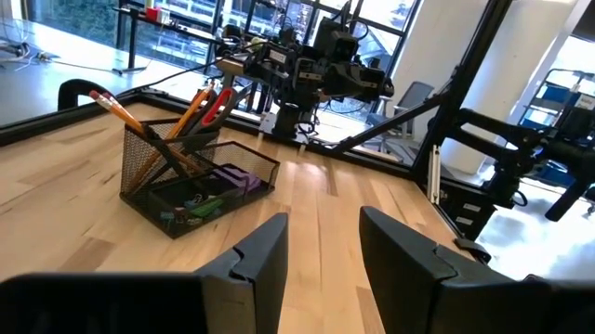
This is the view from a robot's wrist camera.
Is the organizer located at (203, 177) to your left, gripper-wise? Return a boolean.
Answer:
true
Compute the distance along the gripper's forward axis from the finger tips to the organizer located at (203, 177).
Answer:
Approximately 292 millimetres.
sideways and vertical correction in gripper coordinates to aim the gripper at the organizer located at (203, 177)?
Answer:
Left by 145 millimetres; down by 97 millimetres.
